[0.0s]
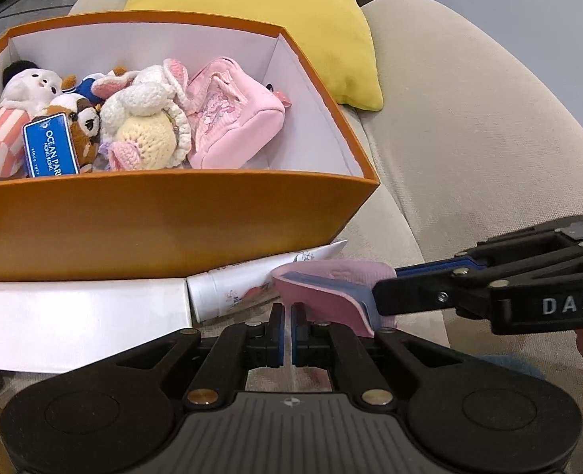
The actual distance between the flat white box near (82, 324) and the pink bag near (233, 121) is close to 18 cm.
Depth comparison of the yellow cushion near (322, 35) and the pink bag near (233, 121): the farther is the yellow cushion.
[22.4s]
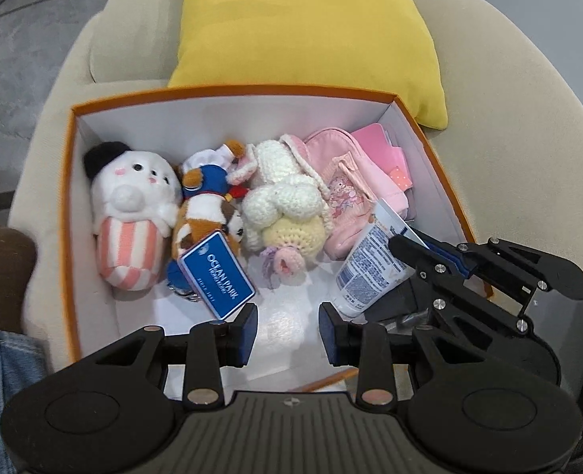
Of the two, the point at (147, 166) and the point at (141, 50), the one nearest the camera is the point at (147, 166).
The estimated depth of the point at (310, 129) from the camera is 26 cm.
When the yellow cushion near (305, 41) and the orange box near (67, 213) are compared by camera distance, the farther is the yellow cushion.
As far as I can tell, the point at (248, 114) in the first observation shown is 21 cm from the camera.
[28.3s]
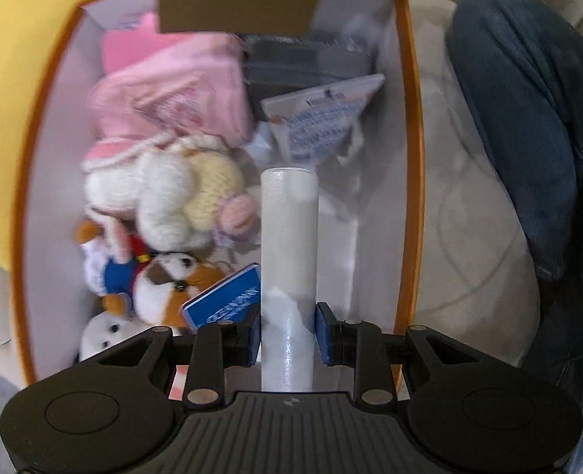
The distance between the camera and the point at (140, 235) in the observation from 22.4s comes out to 18 cm.
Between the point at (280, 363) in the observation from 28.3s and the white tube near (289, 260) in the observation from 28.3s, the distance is 5 cm.
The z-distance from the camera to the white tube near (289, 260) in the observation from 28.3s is 13 cm.
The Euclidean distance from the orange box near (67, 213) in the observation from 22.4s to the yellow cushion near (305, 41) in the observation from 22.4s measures 33 cm.
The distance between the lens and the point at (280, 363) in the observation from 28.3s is 13 cm.
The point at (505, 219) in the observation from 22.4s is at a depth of 37 cm.
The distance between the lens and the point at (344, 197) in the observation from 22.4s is 26 cm.
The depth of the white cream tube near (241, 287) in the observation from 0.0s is 18 cm.
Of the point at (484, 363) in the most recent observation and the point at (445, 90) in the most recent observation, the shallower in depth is the point at (484, 363) in the most recent observation.
